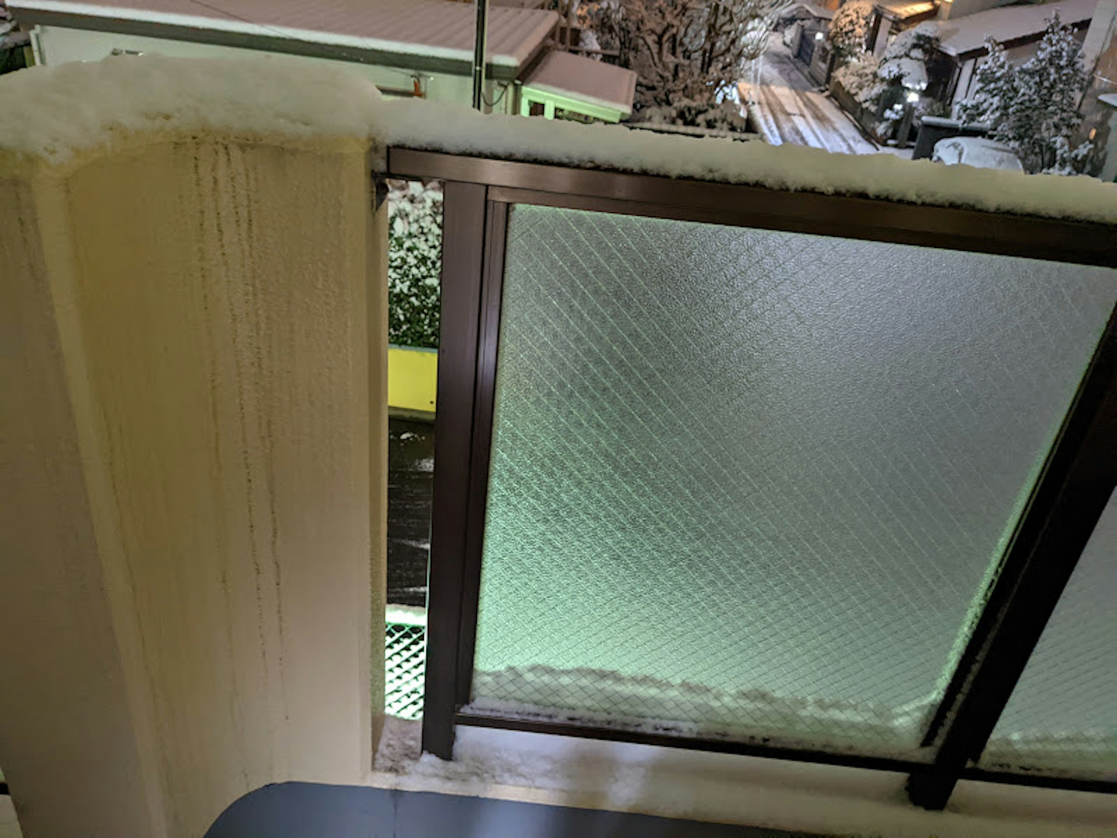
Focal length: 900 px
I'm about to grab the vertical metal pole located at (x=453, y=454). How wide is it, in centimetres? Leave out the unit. 4.7
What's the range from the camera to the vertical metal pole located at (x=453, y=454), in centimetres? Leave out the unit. 135.3
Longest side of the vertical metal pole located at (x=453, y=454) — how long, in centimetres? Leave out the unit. 85.0
